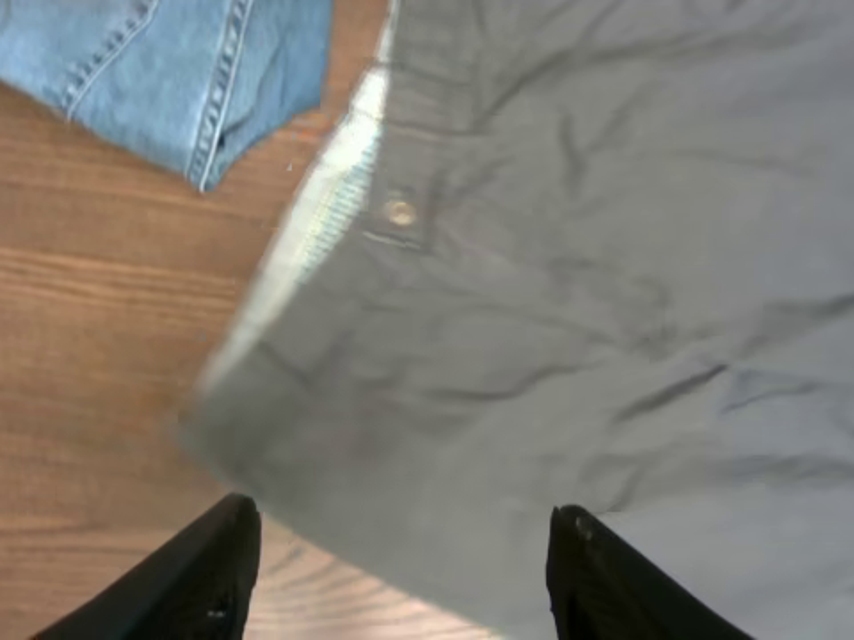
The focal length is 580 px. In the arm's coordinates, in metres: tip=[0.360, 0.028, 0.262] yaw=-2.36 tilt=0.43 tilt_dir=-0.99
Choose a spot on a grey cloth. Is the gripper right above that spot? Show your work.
Grey cloth: pixel (637, 320)
Where the gripper would land: (367, 360)
Offset right in the image ~ 0.177 m
Offset up in the image ~ 0.026 m
Image right, in the arm's axes = (cos(yaw), sin(yaw)) = (cos(-2.36), sin(-2.36)) = (-0.710, -0.704)
Image up, in the arm's axes = (-sin(yaw), cos(yaw)) = (0.704, -0.710)
Move = offset right * image right + offset up * image up = 0.177 * (-0.710, -0.704) + 0.026 * (0.704, -0.710) = (-0.107, -0.143) m
Target = tip + move = (0.360, 0.028) + (-0.107, -0.143) = (0.253, -0.115) m
Distance to move = sqrt((-0.107)**2 + (-0.143)**2) = 0.179 m
Lined up (within 0.02 m)? 0.179 >= 0.02, so no
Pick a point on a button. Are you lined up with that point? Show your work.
Button: pixel (401, 212)
Where the gripper would land: (367, 360)
Offset right in the image ~ 0.021 m
Offset up in the image ~ 0.093 m
Image right, in the arm's axes = (cos(yaw), sin(yaw)) = (cos(-2.36), sin(-2.36)) = (-0.710, -0.704)
Image up, in the arm's axes = (-sin(yaw), cos(yaw)) = (0.704, -0.710)
Move = offset right * image right + offset up * image up = 0.021 * (-0.710, -0.704) + 0.093 * (0.704, -0.710) = (0.051, -0.081) m
Target = tip + move = (0.360, 0.028) + (0.051, -0.081) = (0.411, -0.053) m
Distance to move = sqrt(0.051**2 + (-0.081)**2) = 0.096 m
Lined up (within 0.02 m)? 0.096 >= 0.02, so no
